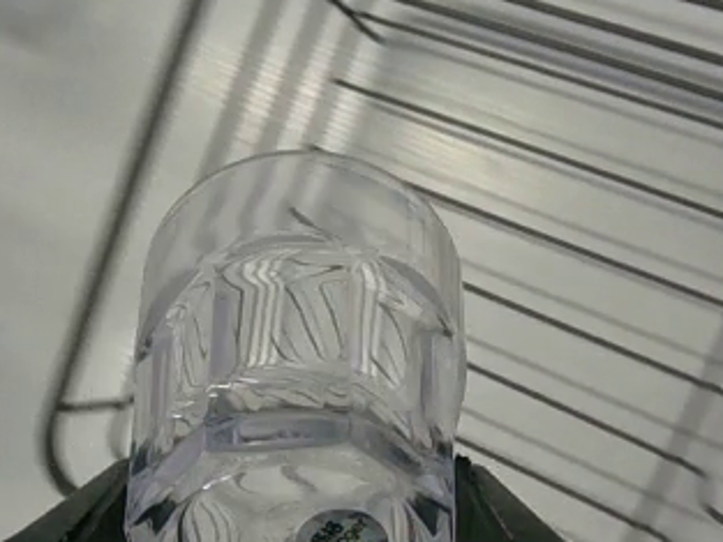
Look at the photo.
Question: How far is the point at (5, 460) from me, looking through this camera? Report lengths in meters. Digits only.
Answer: 0.498

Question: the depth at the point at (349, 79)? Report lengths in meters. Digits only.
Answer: 0.431

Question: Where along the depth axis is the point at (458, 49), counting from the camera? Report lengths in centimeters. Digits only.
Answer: 41.2

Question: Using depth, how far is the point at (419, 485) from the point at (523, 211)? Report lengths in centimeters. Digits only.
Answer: 28.6

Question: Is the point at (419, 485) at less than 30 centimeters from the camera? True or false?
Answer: True.

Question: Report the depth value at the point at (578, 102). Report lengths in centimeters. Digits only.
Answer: 39.0

